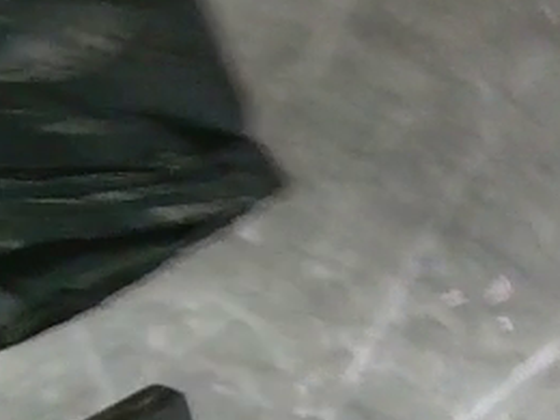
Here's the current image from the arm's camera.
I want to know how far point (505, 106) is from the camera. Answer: 0.230 metres from the camera.
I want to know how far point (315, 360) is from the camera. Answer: 0.239 metres from the camera.
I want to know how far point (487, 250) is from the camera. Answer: 0.239 metres from the camera.
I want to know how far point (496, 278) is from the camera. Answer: 0.241 metres from the camera.
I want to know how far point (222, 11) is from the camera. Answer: 0.216 metres from the camera.
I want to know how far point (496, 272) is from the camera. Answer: 0.240 metres from the camera.
